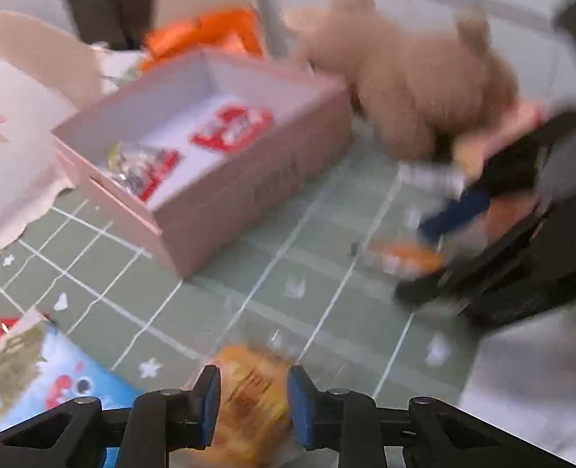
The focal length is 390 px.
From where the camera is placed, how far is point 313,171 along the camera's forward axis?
322 mm

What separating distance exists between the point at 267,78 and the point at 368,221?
0.18m

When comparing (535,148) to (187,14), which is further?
(187,14)

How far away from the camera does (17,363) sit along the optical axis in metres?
0.20

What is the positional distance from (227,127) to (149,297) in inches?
7.75

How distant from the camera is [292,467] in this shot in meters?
0.18

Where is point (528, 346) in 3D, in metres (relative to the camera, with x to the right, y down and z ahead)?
(0.159, 0.067, 0.210)

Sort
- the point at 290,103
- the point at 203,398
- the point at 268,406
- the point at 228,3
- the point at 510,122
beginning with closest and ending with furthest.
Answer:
the point at 203,398 < the point at 268,406 < the point at 510,122 < the point at 290,103 < the point at 228,3

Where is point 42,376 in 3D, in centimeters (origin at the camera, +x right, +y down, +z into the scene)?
(-15.2, 8.6, 19.5)

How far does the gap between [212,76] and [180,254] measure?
0.26m

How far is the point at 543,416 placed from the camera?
0.18 metres

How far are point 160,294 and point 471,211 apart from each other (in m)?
0.21

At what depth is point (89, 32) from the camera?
63.53 inches

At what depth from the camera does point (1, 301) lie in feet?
0.86

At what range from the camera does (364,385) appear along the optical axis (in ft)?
0.68

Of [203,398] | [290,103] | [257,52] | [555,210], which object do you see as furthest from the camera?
[257,52]

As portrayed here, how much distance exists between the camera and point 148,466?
0.197 ft

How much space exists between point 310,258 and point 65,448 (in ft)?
0.72

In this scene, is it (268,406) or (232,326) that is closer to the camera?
(268,406)

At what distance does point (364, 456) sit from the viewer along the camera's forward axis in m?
0.07

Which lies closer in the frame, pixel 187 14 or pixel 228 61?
pixel 228 61

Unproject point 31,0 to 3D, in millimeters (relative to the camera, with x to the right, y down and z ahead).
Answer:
(-1216, -1232, 1371)
